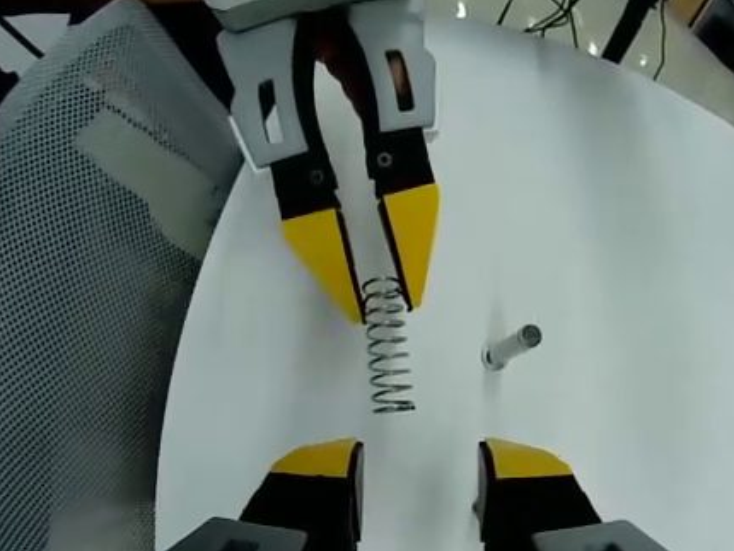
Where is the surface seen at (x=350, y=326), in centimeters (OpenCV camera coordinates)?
(-1.0, 3.1, 21.8)

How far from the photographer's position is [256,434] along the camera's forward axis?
192 mm

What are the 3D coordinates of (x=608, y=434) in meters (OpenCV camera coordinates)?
(0.156, 0.105, 0.182)

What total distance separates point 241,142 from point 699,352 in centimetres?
34.6

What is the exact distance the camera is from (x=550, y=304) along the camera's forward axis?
220 mm

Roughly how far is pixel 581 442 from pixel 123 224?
1.111 feet

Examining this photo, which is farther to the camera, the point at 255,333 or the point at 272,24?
the point at 255,333

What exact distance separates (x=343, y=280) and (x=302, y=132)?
0.06 meters

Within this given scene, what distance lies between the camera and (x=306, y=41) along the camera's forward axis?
12.8cm

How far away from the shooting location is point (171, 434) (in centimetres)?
19.1

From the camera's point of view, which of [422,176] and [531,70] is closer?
[422,176]

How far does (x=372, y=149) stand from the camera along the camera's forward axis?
12.8 centimetres

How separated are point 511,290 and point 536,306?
2.1cm

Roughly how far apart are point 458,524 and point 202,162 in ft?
1.03

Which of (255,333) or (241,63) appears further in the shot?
(255,333)

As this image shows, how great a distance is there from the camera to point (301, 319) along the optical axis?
22.0 centimetres

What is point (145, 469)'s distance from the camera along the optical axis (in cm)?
22.0

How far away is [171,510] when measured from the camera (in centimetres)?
17.0

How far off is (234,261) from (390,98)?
160 millimetres

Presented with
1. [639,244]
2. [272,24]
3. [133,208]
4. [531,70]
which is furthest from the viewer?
[531,70]

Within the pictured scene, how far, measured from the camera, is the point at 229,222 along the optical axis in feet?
0.82

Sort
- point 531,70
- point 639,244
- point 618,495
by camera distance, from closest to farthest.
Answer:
point 618,495, point 639,244, point 531,70

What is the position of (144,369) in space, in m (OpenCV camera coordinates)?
(-0.168, 0.067, 0.228)
